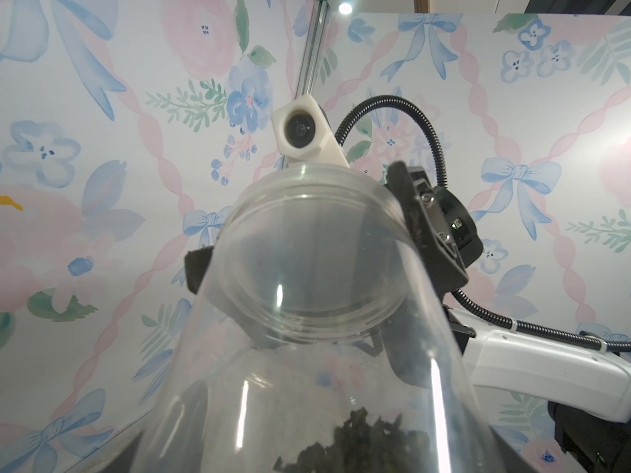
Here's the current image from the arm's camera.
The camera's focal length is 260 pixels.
(1) the depth at the point at (574, 116)? Give it in millimetres. Leave out the unit.
Solution: 513
(2) Quick one: depth of the point at (139, 182)? Give it in millimetres. Leave out the unit.
Solution: 444
(3) Check whether the distance from the camera to the point at (596, 207) is below 350 mm. (yes/no)
Solution: no
(4) Is the point at (12, 114) further back in the scene than the point at (559, 147)? (yes/no)
Solution: no
